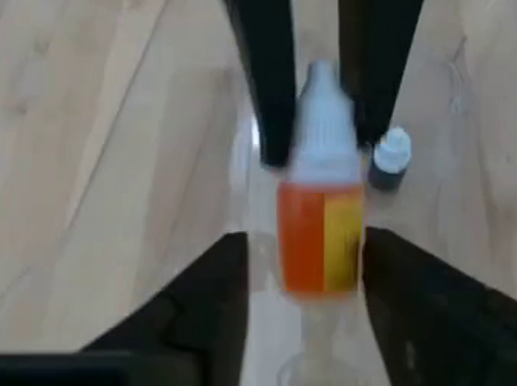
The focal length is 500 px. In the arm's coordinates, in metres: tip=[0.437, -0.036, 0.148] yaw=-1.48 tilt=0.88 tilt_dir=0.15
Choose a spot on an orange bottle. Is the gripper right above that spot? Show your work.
Orange bottle: pixel (321, 195)
Going straight down, the gripper lands at: (301, 241)
Error right in the picture ≈ 0.004 m
Error up in the picture ≈ -0.002 m
Picture right, in the arm's axes = (cos(yaw), sin(yaw)) = (cos(-1.48), sin(-1.48)) = (0.091, -0.996)
Picture up, in the arm's axes = (-sin(yaw), cos(yaw)) = (0.996, 0.091)
Move = error right × picture right + error up × picture up = 0.004 × (0.091, -0.996) + (-0.002) × (0.996, 0.091) = (-0.002, -0.004) m
Target = tip + move = (0.437, -0.036) + (-0.002, -0.004) = (0.435, -0.040) m
Distance to move = √((-0.002)² + (-0.004)²) = 0.004 m
Lined up (within 0.02 m)? 0.004 < 0.02, so yes
